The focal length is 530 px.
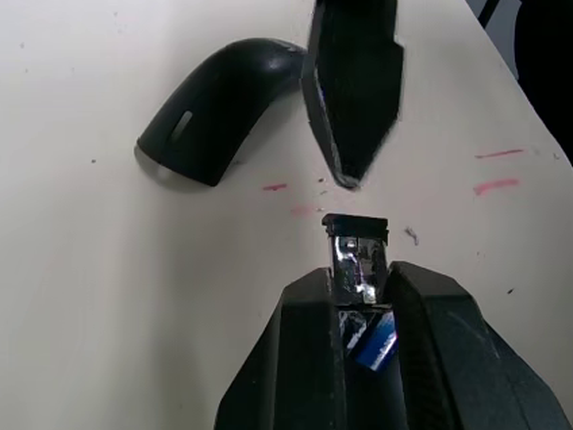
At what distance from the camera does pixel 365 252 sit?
0.363 feet

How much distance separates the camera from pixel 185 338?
0.198 meters

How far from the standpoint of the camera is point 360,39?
14.8 cm

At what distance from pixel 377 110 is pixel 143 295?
0.124 metres

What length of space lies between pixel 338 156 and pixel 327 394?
8.3cm

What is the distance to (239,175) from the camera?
254mm

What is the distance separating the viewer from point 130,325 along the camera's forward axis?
0.677 feet

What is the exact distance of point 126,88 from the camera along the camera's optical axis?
314 mm

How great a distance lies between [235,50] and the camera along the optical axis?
0.918ft

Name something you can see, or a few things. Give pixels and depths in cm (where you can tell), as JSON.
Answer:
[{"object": "all-black mouse cover", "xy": [218, 110], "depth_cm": 26.7}, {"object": "blue-ended battery", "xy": [376, 344]}, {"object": "small dark receiver", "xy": [356, 260], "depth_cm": 11.0}]

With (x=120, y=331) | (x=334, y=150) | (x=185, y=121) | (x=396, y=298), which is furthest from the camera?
(x=185, y=121)

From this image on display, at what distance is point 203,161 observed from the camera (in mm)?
258

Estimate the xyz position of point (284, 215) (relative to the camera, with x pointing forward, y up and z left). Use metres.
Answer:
(0.234, -0.001, 0.001)

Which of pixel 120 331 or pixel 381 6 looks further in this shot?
pixel 120 331

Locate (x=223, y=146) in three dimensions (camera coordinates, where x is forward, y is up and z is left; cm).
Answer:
(26.3, 3.3, 3.0)

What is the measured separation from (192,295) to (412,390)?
0.146 metres

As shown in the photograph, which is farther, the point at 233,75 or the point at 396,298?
the point at 233,75

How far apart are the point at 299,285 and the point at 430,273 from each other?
0.075ft
